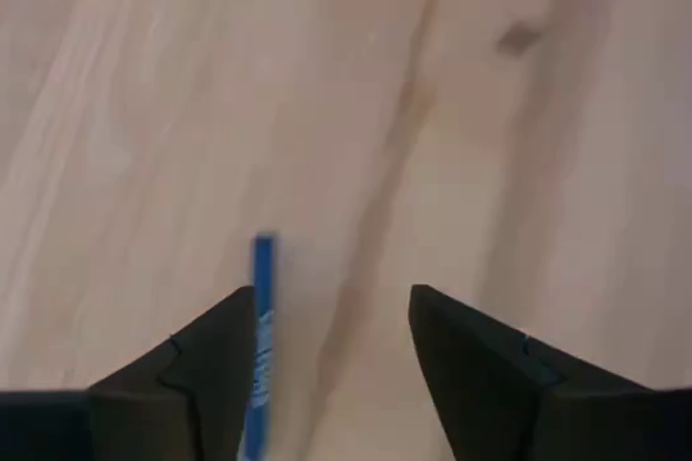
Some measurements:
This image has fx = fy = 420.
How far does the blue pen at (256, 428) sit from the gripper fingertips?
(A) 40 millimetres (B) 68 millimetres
(B) 68 millimetres
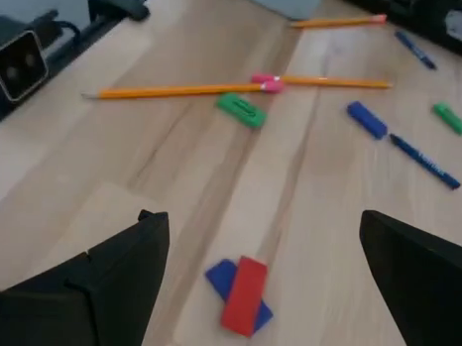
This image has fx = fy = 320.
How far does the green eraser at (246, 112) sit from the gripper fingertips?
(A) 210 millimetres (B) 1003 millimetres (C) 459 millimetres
(A) 210 millimetres
